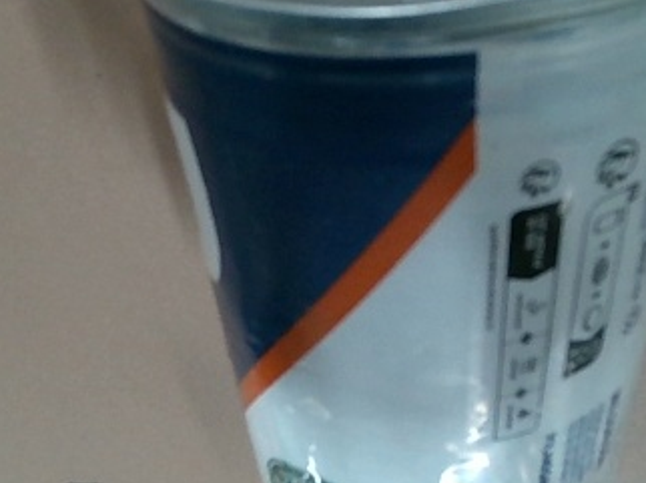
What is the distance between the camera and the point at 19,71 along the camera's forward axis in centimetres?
16.8

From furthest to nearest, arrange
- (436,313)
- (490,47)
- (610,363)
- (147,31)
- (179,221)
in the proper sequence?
(179,221), (147,31), (610,363), (436,313), (490,47)

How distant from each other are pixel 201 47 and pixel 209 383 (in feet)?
0.49

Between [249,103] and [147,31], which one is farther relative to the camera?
[147,31]

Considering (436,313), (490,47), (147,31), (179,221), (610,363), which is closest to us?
(490,47)

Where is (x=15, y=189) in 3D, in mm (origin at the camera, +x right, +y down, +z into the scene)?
(-72, -12, 189)

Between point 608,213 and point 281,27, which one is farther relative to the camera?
point 608,213

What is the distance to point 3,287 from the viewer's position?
8.39 inches

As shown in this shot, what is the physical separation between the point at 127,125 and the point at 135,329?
66 millimetres

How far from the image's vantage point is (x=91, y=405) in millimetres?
241

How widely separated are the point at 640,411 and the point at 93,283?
0.15m

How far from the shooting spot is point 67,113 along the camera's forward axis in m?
0.17

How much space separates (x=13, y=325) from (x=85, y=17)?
0.10 meters

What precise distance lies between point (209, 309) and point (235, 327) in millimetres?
85

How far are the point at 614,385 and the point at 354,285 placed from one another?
0.207ft

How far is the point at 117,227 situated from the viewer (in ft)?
0.63

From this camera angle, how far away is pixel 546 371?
115 millimetres

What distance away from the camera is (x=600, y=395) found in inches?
5.21

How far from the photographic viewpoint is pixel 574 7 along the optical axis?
84mm

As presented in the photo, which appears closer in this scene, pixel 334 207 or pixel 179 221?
pixel 334 207

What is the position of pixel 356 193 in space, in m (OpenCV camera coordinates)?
(0.004, -0.006, 0.092)

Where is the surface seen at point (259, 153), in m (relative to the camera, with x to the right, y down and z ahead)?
(-0.007, -0.011, 0.094)

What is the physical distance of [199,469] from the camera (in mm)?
254
